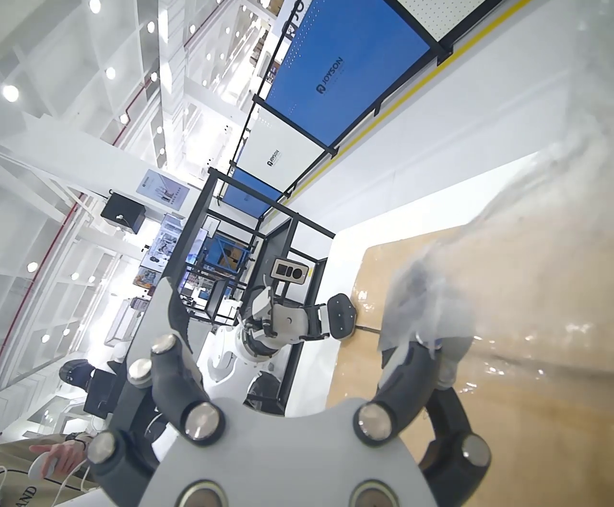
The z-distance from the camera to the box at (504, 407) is 6in.
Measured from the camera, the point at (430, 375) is 3in away.
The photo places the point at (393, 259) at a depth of 11in.
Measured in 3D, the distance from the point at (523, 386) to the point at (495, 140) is 51in.
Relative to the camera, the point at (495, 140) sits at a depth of 39in.
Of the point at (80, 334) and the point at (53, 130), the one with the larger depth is the point at (80, 334).
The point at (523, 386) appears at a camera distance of 6in.
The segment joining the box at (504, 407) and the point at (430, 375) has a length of 6in.
